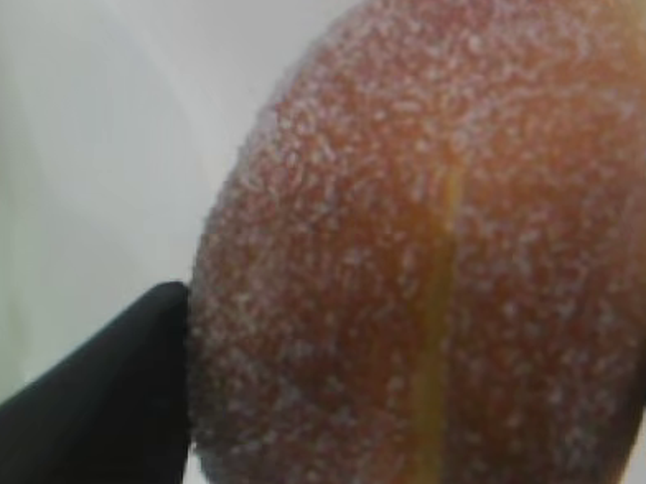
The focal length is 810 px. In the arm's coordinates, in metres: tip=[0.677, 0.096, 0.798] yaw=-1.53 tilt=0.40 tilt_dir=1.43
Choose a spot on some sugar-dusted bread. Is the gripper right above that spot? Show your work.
Sugar-dusted bread: pixel (440, 255)
Where the gripper would land: (424, 340)
Error right in the image ≈ 0.011 m
Error up in the image ≈ 0.027 m
Image right, in the arm's axes = (cos(yaw), sin(yaw)) = (cos(-1.53), sin(-1.53)) = (0.041, -0.999)
Image up, in the arm's axes = (-sin(yaw), cos(yaw)) = (0.999, 0.041)
Move = error right · image right + error up · image up = 0.011 · (0.041, -0.999) + 0.027 · (0.999, 0.041) = (0.027, -0.010) m
New position = tip + move = (0.677, 0.096) + (0.027, -0.010) = (0.704, 0.086) m
Distance to move = √(0.027² + (-0.010)²) = 0.029 m
Lined up (within 0.02 m)? 0.029 ≥ 0.02, so no
